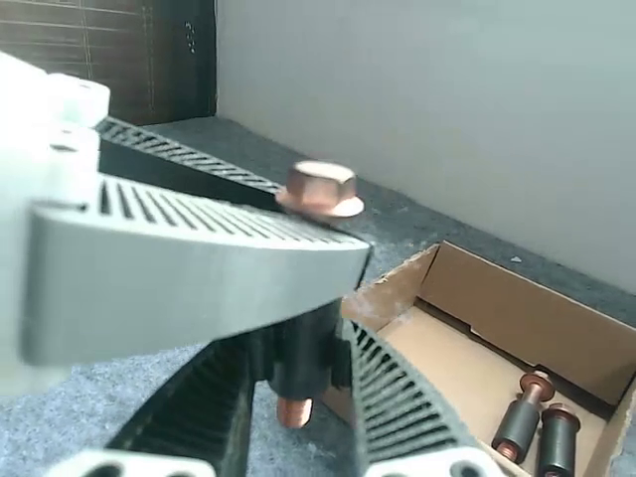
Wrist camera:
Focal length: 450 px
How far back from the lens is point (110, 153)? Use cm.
Approximately 9.6 centimetres.
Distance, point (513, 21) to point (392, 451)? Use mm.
Approximately 446 millimetres.
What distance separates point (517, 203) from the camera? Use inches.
Approximately 18.4 inches.
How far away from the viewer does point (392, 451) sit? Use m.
Approximately 0.077 metres.
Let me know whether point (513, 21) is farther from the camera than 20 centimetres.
Yes.
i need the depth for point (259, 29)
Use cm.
Approximately 63.9 centimetres.
